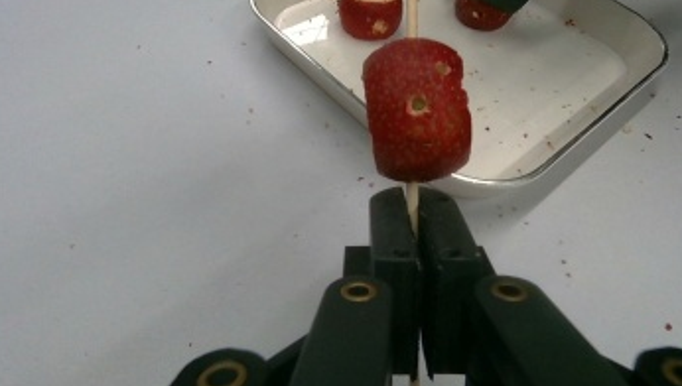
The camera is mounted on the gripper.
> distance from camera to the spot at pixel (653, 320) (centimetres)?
It's roughly 13 cm from the lens.
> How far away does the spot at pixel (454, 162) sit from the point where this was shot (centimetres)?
The spot at pixel (454, 162) sits about 8 cm away.
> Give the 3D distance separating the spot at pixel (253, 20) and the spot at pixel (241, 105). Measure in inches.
About 2 in, straight-line.
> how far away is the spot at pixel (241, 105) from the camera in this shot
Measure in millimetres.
About 175 mm from the camera.
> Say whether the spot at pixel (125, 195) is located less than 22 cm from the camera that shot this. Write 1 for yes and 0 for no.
1
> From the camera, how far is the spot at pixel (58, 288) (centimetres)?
Close to 13 cm.
